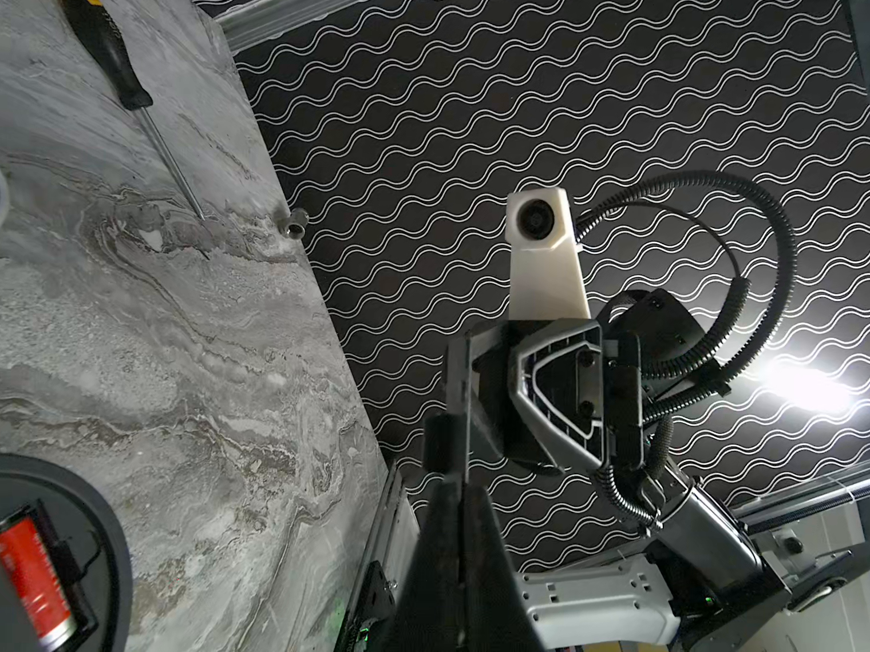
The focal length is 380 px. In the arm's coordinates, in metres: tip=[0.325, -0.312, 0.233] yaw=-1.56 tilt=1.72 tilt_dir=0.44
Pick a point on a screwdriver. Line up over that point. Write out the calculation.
Screwdriver: at (92, 24)
Where the gripper would land: left of the image
Gap right in the image ≈ -0.334 m, after correcting for the viewing angle (in raw pixels, the point is right of the landing spot)
Gap up in the image ≈ 0.213 m
Image right, in the arm's axes = (cos(yaw), sin(yaw)) = (cos(-1.56), sin(-1.56)) = (0.011, -1.000)
Image up, in the arm's axes = (-sin(yaw), cos(yaw)) = (1.000, 0.011)
Move = gap right × image right + gap up × image up = -0.334 × (0.011, -1.000) + 0.213 × (1.000, 0.011) = (0.209, 0.336) m
Goal = tip + move = (0.325, -0.312) + (0.209, 0.336) = (0.534, 0.024) m
Distance to move = √(0.209² + 0.336²) = 0.396 m
Already lined up (within 0.02 m)? 0.396 ≥ 0.02, so no
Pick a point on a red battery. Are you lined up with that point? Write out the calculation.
Red battery: at (16, 539)
Where the gripper would land: left of the image
Gap right in the image ≈ -0.024 m, after correcting for the viewing angle (in raw pixels, the point is right of the landing spot)
Gap up in the image ≈ 0.046 m
Image right, in the arm's axes = (cos(yaw), sin(yaw)) = (cos(-1.56), sin(-1.56)) = (0.011, -1.000)
Image up, in the arm's axes = (-sin(yaw), cos(yaw)) = (1.000, 0.011)
Move = gap right × image right + gap up × image up = -0.024 × (0.011, -1.000) + 0.046 × (1.000, 0.011) = (0.046, 0.025) m
Goal = tip + move = (0.325, -0.312) + (0.046, 0.025) = (0.371, -0.287) m
Distance to move = √(0.046² + 0.025²) = 0.052 m
Lined up (within 0.02 m)? 0.052 ≥ 0.02, so no
